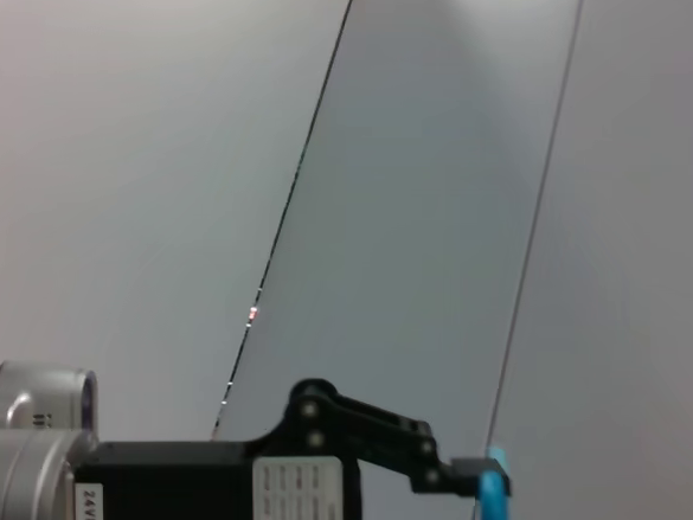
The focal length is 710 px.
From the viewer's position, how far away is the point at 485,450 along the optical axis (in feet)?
1.896

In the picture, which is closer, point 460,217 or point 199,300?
point 460,217

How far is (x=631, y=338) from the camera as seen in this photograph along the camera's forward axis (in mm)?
527

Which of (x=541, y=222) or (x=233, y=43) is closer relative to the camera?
(x=541, y=222)

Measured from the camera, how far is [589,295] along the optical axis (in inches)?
22.32

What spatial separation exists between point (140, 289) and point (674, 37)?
1.928ft

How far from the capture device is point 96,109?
31.02 inches

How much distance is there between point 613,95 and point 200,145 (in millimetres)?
473

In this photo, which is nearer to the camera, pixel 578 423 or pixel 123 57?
pixel 578 423

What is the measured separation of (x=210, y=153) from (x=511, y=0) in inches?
15.22

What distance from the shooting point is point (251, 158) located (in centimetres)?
91.5

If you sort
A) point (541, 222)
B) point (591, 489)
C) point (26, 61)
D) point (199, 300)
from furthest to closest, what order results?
point (199, 300), point (26, 61), point (541, 222), point (591, 489)

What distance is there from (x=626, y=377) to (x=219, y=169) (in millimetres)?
547

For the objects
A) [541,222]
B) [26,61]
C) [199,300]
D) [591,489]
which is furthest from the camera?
[199,300]

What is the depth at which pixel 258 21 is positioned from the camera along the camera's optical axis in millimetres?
930

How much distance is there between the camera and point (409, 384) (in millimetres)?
668

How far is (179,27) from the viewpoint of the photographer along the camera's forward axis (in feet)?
2.809

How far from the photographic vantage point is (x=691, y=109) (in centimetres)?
56.4

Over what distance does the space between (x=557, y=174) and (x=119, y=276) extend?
47.4cm

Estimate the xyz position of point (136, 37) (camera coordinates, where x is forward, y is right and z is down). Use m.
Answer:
(0.821, -0.237, -0.253)

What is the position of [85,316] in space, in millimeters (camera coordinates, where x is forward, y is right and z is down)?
(769, -277, 61)

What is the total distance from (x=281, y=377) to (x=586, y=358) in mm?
378

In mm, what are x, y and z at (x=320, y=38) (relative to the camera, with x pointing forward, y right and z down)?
(999, -36, -307)
